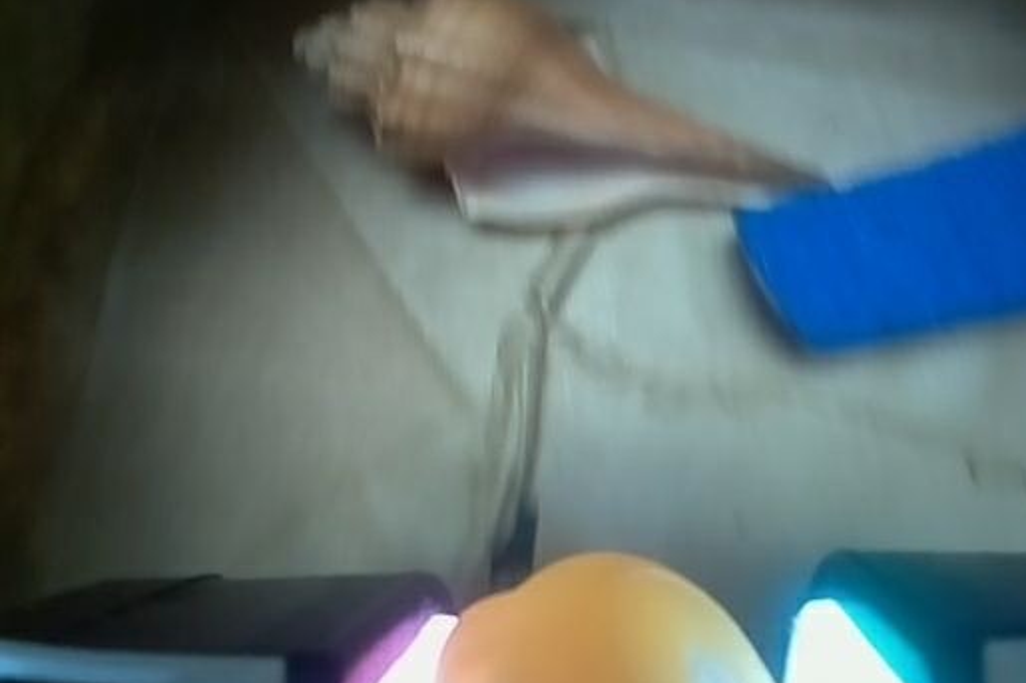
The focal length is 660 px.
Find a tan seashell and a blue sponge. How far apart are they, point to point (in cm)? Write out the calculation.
Tan seashell: at (524, 104), depth ≈ 9.8 cm
Blue sponge: at (979, 226), depth ≈ 9.3 cm
Gap across the image ≈ 6.9 cm
Depth gap = 9.8 - 9.3 = 0.5 cm
Straight-line distance = √(gap across the image² + depth gap²) = √(6.9² + 0.5²) = 6.9 cm
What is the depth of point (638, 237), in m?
0.115
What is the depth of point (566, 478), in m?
0.115
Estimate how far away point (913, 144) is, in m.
0.111
